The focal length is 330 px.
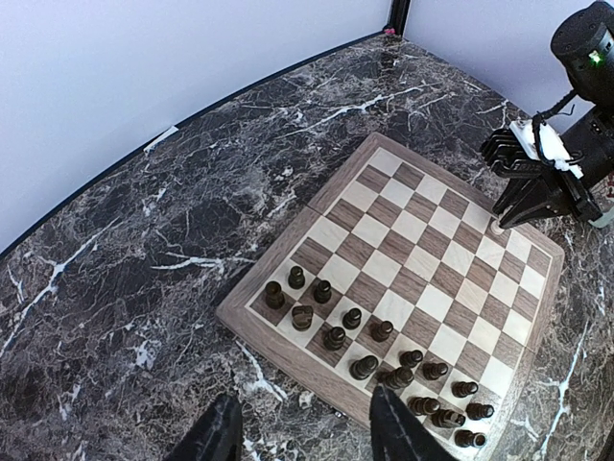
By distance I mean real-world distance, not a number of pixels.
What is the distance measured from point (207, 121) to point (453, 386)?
445 millimetres

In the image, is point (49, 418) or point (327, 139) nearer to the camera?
point (49, 418)

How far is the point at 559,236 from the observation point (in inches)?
14.02

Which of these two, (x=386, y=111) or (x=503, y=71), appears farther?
(x=503, y=71)

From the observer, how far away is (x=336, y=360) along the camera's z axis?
26.2 cm

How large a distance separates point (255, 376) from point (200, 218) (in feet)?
0.601

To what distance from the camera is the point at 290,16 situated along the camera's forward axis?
0.468 m

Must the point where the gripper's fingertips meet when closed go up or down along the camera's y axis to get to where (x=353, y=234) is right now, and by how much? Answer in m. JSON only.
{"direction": "up", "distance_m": 0.051}

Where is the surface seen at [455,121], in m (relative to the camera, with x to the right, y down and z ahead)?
(0.248, -0.174, 0.461)

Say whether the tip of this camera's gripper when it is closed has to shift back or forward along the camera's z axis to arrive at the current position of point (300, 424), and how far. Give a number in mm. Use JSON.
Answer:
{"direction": "forward", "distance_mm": 163}

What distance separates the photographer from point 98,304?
0.304 meters

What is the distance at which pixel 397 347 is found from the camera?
0.267m

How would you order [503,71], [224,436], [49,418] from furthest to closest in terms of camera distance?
1. [503,71]
2. [49,418]
3. [224,436]

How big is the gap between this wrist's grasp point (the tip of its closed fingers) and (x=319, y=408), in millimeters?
200

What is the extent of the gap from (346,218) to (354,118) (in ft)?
0.636

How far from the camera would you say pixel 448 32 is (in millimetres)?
576

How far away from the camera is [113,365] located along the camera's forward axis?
27.3 centimetres

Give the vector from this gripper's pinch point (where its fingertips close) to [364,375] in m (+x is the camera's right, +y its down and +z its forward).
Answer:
(0.051, 0.063, 0.156)

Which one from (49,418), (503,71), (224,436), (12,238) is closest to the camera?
(224,436)

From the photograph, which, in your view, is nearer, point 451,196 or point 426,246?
point 426,246

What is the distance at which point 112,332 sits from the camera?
29.0 cm

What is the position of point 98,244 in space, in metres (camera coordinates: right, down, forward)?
(-0.237, 0.015, 0.341)

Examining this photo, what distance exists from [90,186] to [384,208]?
0.380 m

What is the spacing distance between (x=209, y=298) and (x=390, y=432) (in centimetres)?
27.1

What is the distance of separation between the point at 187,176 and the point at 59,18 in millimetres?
254

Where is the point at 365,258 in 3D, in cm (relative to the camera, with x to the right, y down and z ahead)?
(6.3, 2.6, 31.0)

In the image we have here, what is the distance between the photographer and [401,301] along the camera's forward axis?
28.9 cm
